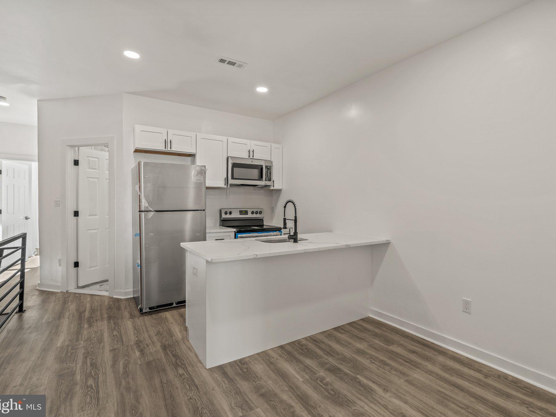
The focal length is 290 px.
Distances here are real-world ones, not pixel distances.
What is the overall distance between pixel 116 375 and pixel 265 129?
3913 millimetres

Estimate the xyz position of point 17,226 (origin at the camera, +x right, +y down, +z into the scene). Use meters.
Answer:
(-4.85, 0.34, 5.63)

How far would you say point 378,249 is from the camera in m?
3.04

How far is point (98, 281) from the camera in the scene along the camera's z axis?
14.6 feet

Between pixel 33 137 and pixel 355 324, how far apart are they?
625 cm

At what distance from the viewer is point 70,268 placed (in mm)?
4093

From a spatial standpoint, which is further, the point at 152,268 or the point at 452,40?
the point at 152,268

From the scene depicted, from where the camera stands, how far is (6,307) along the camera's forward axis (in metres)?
2.88

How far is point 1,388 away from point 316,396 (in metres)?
2.04

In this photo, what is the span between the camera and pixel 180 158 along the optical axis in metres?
4.22

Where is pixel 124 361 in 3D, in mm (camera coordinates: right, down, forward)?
(-1165, 1170, 2260)

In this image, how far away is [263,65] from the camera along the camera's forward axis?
295cm

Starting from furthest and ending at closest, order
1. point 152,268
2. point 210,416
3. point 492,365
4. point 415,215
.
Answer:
point 152,268, point 415,215, point 492,365, point 210,416

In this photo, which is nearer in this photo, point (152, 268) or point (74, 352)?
point (74, 352)

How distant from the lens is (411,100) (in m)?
2.71

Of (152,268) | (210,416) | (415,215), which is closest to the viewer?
(210,416)

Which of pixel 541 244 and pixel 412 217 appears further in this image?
pixel 412 217

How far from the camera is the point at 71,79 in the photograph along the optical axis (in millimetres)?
3384

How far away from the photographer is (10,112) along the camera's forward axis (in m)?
4.65

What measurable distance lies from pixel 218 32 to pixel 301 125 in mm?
2053

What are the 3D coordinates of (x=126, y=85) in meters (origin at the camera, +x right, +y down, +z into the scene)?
(-1.81, -1.47, 3.55)

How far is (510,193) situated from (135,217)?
390 cm

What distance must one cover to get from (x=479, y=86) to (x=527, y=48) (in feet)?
1.12
